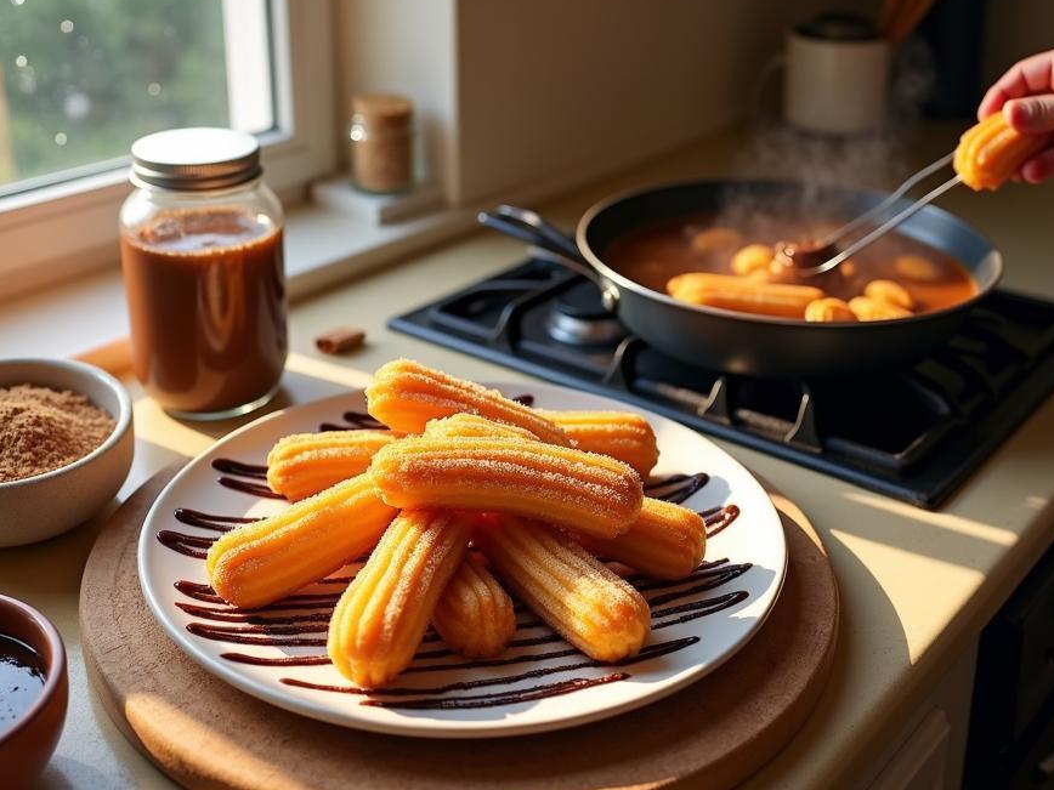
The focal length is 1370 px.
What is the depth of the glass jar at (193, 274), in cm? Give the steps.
Edges: (200, 126), (211, 421)
Physical span ≈ 23.2 cm
Apparent span = √((211 - 200)² + (421 - 126)²) = 295 px
Distance = focal length × physical span / apparent span = 1370 × 23.2 / 295 = 107.7 cm
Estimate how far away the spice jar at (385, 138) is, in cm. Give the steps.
Edges: (381, 93), (381, 195)
Physical span ≈ 11.2 cm
Apparent span = 195 - 93 = 102 px
Distance = focal length × physical span / apparent span = 1370 × 11.2 / 102 = 150.4 cm
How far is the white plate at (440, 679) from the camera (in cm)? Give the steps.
Edges: (138, 542), (777, 599)
Physical span ≈ 37.8 cm
Apparent span = √((777 - 138)² + (599 - 542)²) = 642 px
Distance = focal length × physical span / apparent span = 1370 × 37.8 / 642 = 80.7 cm
